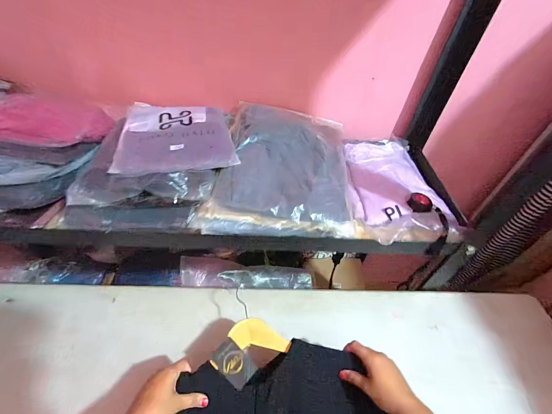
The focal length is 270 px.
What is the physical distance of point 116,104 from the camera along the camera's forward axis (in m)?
0.820

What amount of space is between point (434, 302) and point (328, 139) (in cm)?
47.5

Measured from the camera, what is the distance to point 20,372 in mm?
664

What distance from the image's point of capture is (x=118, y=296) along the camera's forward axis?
677 millimetres

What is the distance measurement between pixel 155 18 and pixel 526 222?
132.2cm

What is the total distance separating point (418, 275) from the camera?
69.6 centimetres

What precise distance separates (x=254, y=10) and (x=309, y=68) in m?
0.258

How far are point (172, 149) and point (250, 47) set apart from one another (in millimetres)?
483

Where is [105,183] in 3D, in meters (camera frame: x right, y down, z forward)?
(-0.348, -0.048, 0.548)

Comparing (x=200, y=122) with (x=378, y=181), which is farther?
(x=378, y=181)

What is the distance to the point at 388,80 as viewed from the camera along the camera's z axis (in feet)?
2.530

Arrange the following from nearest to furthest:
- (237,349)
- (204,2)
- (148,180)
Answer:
(237,349) < (148,180) < (204,2)

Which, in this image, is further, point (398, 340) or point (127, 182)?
point (398, 340)

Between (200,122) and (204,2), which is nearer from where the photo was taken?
(200,122)

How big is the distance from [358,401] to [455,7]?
843mm

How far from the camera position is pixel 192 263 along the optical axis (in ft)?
3.380

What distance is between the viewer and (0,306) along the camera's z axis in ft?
2.176

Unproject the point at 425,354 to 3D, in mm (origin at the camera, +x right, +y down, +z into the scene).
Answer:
(360, 358, 661)

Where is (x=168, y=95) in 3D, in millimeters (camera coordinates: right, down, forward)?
(-353, -365, 887)

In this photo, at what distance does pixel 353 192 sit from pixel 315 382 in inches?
16.84

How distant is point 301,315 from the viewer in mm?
809

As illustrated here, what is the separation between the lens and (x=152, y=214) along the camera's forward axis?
601mm

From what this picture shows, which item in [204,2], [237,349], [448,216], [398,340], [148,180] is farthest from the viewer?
[204,2]
